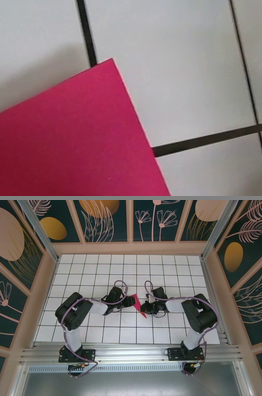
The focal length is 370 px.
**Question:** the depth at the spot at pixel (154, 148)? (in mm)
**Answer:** Close to 137 millimetres.

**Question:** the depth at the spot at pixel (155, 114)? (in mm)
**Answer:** Close to 141 millimetres.

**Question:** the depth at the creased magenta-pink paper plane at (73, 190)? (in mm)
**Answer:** Close to 106 millimetres.

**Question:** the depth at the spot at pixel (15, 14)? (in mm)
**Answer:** Close to 112 millimetres.

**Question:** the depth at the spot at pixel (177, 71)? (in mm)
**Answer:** Close to 156 millimetres.

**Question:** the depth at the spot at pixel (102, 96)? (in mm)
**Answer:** Close to 118 millimetres.

